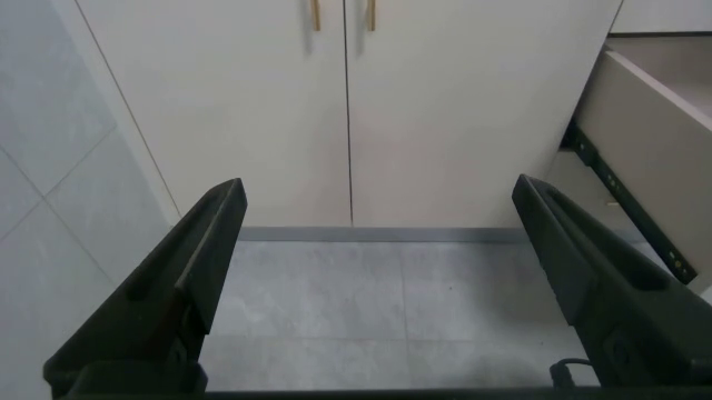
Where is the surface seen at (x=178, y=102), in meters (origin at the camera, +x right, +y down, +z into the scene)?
(-0.326, -0.189, 0.665)

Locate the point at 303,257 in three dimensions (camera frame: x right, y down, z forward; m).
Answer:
(-0.138, 0.143, 0.975)

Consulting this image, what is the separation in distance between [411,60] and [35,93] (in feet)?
1.894

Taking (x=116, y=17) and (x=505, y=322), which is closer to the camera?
(x=116, y=17)

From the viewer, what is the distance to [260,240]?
1.013 metres

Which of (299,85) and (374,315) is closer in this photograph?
(299,85)

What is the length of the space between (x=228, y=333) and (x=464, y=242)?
2.114ft

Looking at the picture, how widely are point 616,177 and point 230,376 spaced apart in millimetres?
809

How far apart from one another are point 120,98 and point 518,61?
713 millimetres

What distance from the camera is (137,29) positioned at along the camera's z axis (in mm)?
577

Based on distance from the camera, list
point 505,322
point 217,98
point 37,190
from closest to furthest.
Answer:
1. point 37,190
2. point 217,98
3. point 505,322

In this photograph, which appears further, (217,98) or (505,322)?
(505,322)

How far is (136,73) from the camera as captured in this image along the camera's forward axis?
0.629m

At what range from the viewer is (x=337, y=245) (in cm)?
100.1

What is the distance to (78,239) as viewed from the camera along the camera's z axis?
1.982 ft

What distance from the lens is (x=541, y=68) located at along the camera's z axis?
0.606 meters

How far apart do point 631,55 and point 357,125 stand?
479 millimetres

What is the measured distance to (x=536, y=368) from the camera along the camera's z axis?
748 millimetres

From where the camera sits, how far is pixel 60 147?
0.570 meters

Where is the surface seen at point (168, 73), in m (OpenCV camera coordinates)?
(-0.326, -0.229, 0.627)

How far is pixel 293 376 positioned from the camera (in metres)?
0.746

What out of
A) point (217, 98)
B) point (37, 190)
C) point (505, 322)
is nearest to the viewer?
point (37, 190)

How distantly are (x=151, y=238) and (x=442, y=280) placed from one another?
0.698 meters
